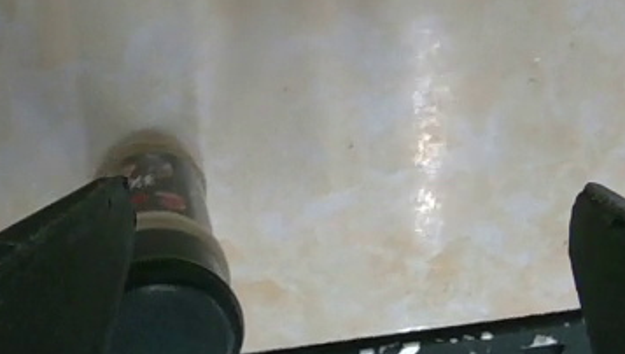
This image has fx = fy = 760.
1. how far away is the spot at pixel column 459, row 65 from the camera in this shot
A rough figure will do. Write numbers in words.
Twenty-nine centimetres.
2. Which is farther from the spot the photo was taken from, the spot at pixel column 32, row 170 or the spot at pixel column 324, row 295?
The spot at pixel column 324, row 295.
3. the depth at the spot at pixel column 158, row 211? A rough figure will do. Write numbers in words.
Twenty-one centimetres.
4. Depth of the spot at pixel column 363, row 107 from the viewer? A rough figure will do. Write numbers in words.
Twenty-eight centimetres.
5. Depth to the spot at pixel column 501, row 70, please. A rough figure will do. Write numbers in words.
Twenty-nine centimetres.
